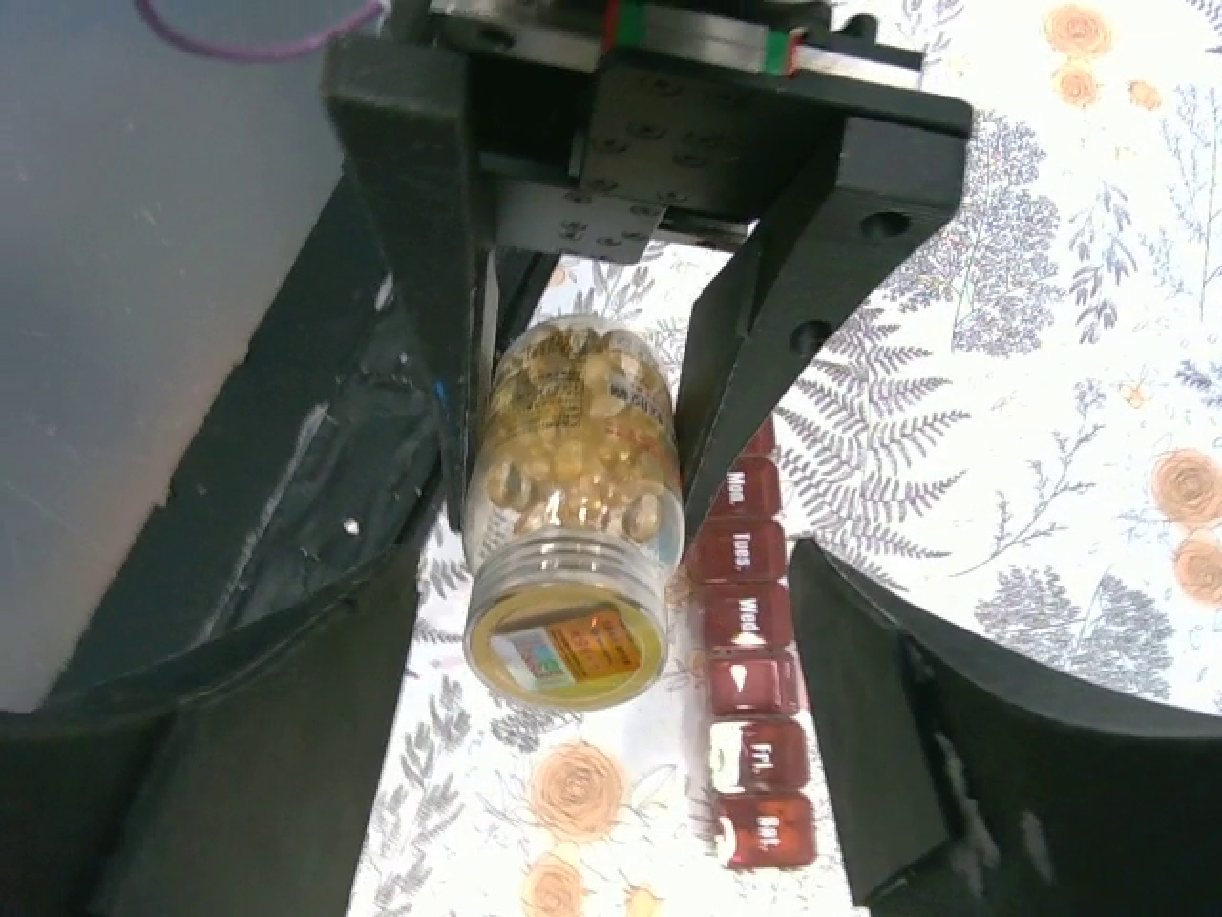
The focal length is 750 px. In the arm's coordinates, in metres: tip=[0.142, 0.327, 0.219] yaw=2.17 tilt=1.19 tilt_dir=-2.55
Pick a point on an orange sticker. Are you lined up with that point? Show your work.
Orange sticker: at (596, 648)
Going straight down, the gripper lands at: (604, 563)
Error right in the picture ≈ -0.002 m
Error up in the picture ≈ -0.017 m
Picture right, in the arm's axes = (cos(yaw), sin(yaw)) = (cos(2.17), sin(2.17)) = (-0.564, 0.826)
Picture up, in the arm's axes = (-sin(yaw), cos(yaw)) = (-0.826, -0.564)
Move = error right × picture right + error up × picture up = -0.002 × (-0.564, 0.826) + (-0.017) × (-0.826, -0.564) = (0.015, 0.008) m
Target = tip + move = (0.142, 0.327) + (0.015, 0.008) = (0.157, 0.335) m
Distance to move = √(0.015² + 0.008²) = 0.017 m
Lined up (within 0.02 m)? 0.017 < 0.02, so yes
